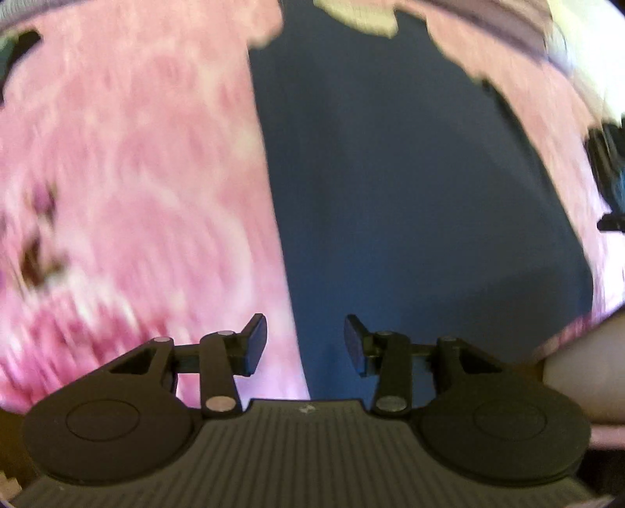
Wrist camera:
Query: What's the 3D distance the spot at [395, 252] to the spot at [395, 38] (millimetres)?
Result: Around 390mm, point to point.
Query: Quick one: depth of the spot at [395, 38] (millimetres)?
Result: Approximately 377mm.
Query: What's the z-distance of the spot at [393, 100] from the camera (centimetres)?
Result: Roughly 29.8cm.
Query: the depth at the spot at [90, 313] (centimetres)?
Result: It's about 18.8cm away.
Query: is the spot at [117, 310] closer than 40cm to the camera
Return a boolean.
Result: True
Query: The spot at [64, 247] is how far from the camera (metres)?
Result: The depth is 0.199m.
